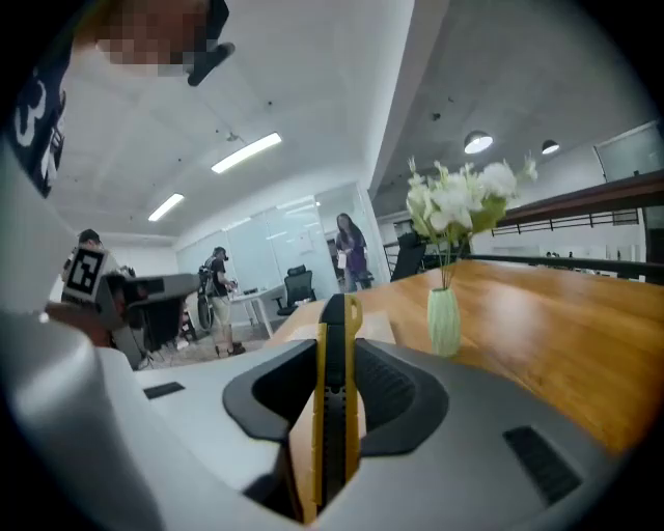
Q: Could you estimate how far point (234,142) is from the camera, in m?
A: About 2.304 m.
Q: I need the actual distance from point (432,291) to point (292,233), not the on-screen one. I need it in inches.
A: Approximately 129.5 in.
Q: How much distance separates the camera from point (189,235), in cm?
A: It's roughly 353.6 cm from the lens.
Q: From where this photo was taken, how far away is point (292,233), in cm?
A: It's roughly 326.7 cm from the lens.
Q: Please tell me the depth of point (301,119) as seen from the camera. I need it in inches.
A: Maybe 89.1 in.
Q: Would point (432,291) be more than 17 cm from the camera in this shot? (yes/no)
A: Yes.
